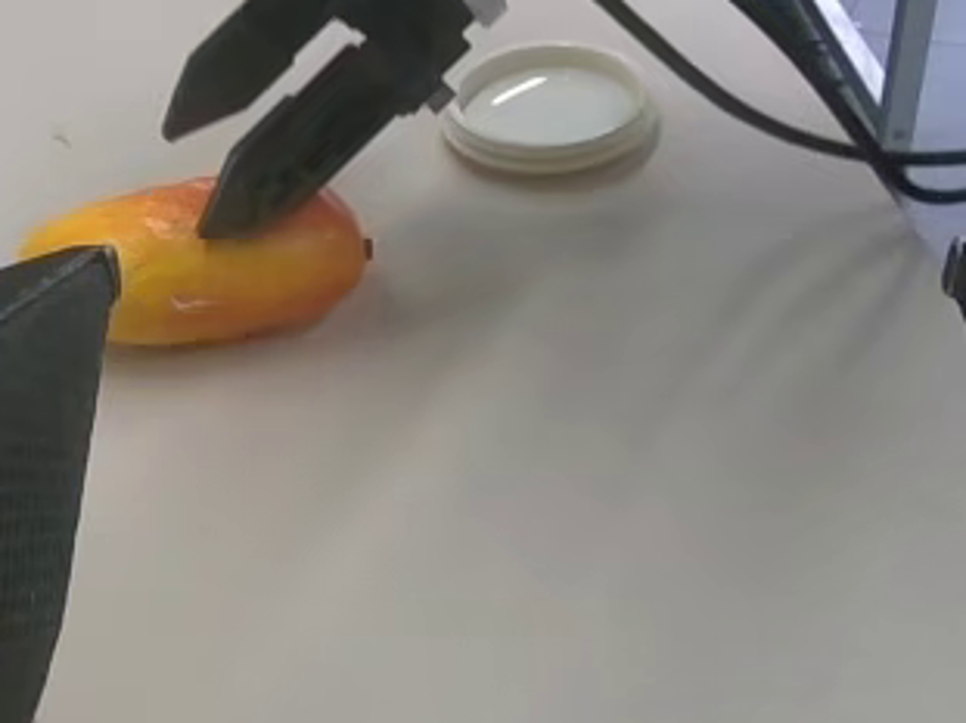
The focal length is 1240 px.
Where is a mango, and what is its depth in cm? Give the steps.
Location: (191, 290)
Endpoints: (182, 185), (214, 343)
Apparent size = sqrt((214 - 182)**2 + (343 - 185)**2) = 161 px
Real size ~ 5.2 cm
Depth = focal length * real size / apparent size = 1240 * 5.2 / 161 = 40.0 cm
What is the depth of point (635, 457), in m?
0.350
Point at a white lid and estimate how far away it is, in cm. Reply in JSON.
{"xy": [542, 110], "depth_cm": 50.3}
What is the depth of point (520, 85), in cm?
52.2
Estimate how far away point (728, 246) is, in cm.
42.5
